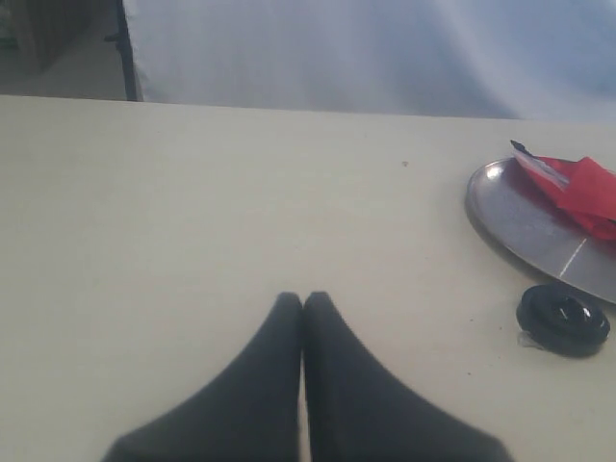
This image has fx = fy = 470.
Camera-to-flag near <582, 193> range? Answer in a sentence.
From the viewpoint of this photo, the flag near <582, 193> is 49.3cm away.
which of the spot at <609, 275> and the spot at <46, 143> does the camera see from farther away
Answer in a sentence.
Between the spot at <609, 275> and the spot at <46, 143>, the more distant from the lens is the spot at <46, 143>.
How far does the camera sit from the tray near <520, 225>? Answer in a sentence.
The camera sees the tray near <520, 225> at a depth of 47.2cm.
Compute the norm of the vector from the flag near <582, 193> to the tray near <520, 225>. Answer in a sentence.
distance from the flag near <582, 193> to the tray near <520, 225> is roughly 8.3cm
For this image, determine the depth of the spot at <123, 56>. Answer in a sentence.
The distance from the camera to the spot at <123, 56> is 87.5cm.
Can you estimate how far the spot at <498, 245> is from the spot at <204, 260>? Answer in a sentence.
From the spot at <204, 260> to the spot at <498, 245> it is 27.0cm.
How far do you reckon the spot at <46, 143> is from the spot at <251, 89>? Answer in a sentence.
Taking depth into account, the spot at <46, 143> and the spot at <251, 89> are 47.3cm apart.
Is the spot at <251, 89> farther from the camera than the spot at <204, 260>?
yes
